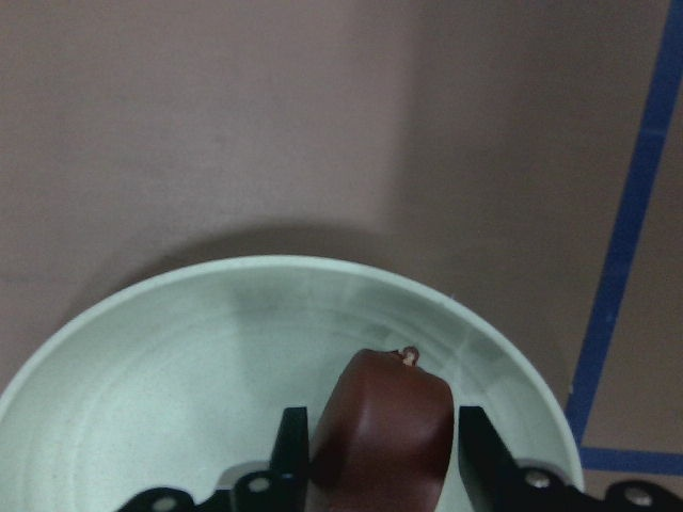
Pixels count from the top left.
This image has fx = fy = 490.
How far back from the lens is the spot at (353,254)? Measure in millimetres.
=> 166
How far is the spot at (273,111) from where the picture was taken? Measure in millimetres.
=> 153
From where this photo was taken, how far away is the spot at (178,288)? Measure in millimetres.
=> 142
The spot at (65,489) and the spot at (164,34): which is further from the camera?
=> spot at (65,489)
